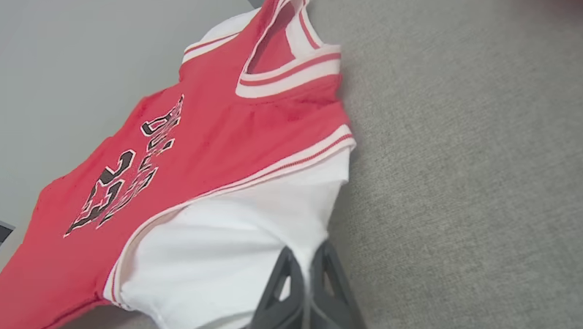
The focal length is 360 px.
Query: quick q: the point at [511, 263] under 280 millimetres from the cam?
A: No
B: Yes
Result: B
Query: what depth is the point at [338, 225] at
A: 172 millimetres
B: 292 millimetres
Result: A
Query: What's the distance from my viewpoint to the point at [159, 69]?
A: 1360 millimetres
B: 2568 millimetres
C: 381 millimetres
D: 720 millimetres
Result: D
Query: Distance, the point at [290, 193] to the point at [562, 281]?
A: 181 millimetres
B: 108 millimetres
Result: B
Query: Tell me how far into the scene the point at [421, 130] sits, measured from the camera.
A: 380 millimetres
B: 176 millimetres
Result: B
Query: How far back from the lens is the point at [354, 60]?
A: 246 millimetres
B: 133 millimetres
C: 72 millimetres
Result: A
